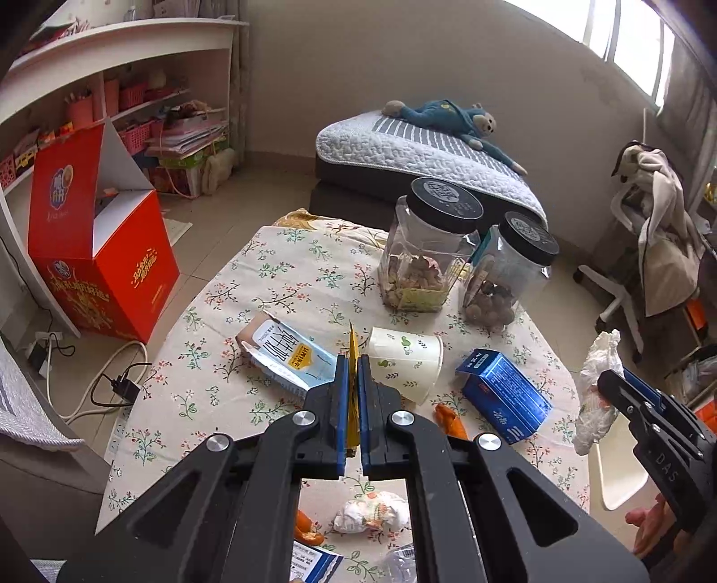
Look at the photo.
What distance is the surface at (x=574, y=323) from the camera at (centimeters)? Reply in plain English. Roughly 82.7 centimeters.
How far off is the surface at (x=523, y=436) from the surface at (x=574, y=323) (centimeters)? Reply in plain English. Roughly 88.5 centimeters in a straight line.
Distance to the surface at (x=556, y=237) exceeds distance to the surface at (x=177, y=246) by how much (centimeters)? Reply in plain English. Roughly 34.8 centimeters farther from the camera.
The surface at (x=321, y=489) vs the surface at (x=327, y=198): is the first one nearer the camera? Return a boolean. true
